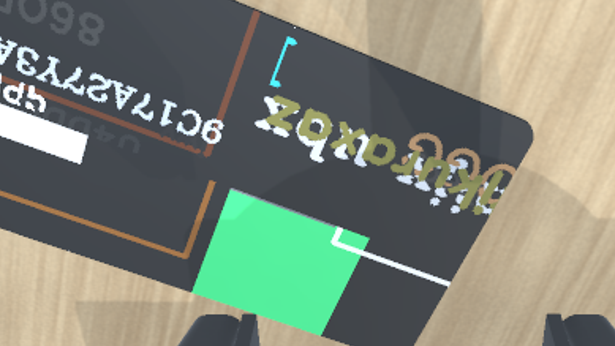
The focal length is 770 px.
Input: What depth would a depth sensor at the camera report for the card at (215, 142)?
Output: Around 5.0 inches
Input: What's the range from the camera to the spot at (351, 79)?
Output: Around 4.7 inches
Input: Tell me how far into the scene the spot at (577, 111) sits, measured from the camera.
Output: Around 4.6 inches
Input: The spot at (11, 338) — depth?
Output: Around 6.0 inches
Input: Is the camera more than 4 inches away from the spot at (56, 157)? Yes or no?
Output: Yes
